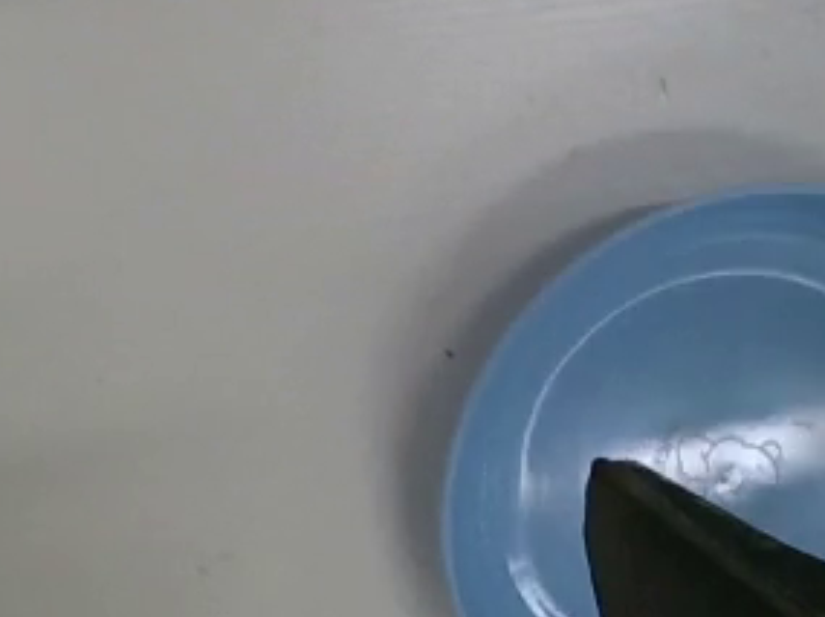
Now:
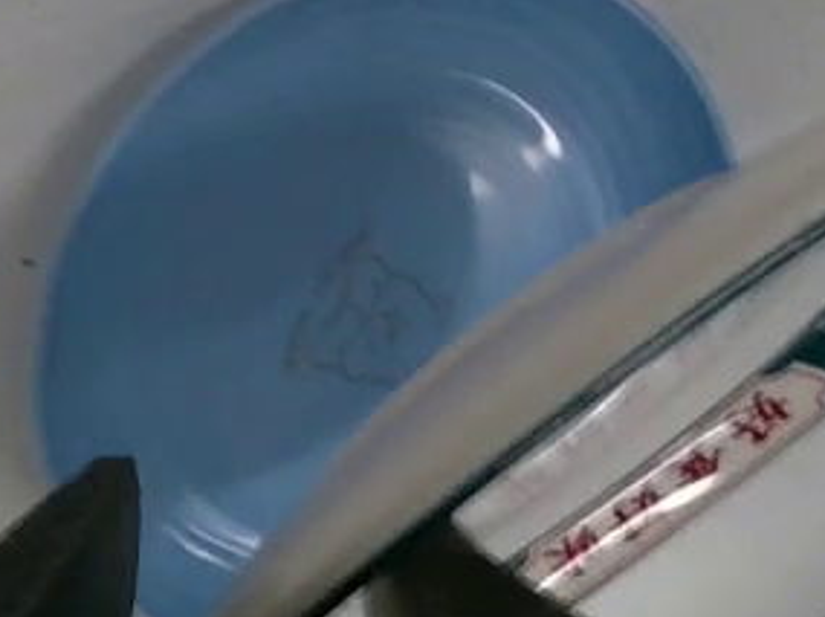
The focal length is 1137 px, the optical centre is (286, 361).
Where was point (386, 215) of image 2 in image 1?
[761, 397]
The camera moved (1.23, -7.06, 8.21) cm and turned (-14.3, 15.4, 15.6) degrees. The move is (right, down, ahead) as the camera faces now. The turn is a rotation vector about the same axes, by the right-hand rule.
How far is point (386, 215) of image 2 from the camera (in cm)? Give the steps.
Same point in image 1: (761, 397)
Lens distortion: small
With the camera's turn undone = (761, 397) rotated by (14.3, -15.4, -15.6) degrees = (398, 33)
Shift in y = 33 - 215 = -182 px
Pixels from centre = 33 - 361 = -328 px
Depth = (focal length × move down - pixels from centre × move ahead) / shift = (1137 × (-7.06) - (-328) × 8.21) / (-182) = (-8027.22 - (-2692.88)) / (-182) = -5334.34 / (-182) = 29.3 cm
